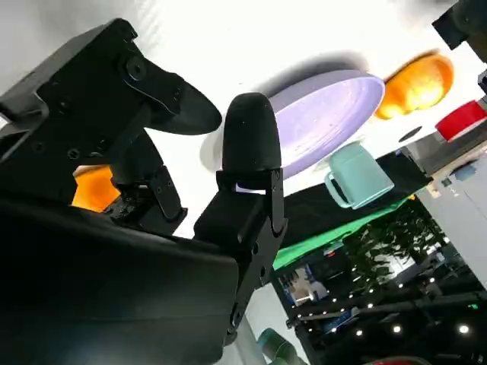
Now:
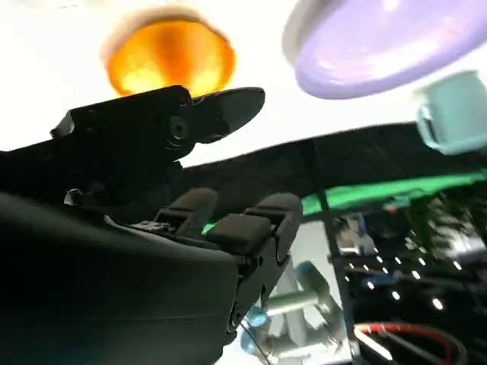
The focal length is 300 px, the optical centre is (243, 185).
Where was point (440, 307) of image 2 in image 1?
[400, 331]
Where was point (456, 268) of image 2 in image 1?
[400, 289]
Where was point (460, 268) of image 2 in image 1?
[404, 288]
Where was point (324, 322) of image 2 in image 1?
out of view
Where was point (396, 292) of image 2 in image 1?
[358, 328]
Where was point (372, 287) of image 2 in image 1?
[335, 331]
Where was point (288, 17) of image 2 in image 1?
[201, 143]
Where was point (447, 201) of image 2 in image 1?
[374, 231]
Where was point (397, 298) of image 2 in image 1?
[360, 334]
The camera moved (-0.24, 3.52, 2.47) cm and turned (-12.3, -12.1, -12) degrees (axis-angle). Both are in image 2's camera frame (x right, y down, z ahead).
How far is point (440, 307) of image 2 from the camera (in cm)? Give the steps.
Same point in image 1: (400, 331)
Lens distortion: small
Without the rotation = (400, 331) rotated by (12.3, 12.1, 12) degrees = (441, 307)
Shift in x = 441 - 440 = 1 px, too small to triangulate
Depth by eye: about 407.8 cm
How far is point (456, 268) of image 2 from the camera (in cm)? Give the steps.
Same point in image 1: (400, 289)
Lens distortion: small
Without the rotation = (400, 289) rotated by (12.3, 12.1, 12) degrees = (456, 269)
Shift in y = 269 - 268 = 1 px, too small to triangulate
Depth by eye: about 413.0 cm
